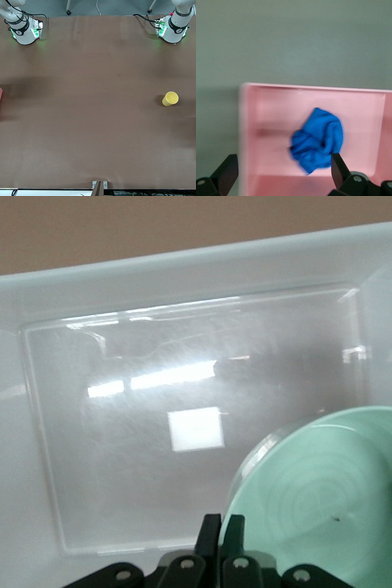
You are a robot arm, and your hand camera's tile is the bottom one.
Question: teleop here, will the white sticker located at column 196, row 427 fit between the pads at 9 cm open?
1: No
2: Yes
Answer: 2: Yes

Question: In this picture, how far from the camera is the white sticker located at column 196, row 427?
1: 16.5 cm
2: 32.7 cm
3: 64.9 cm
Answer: 2: 32.7 cm

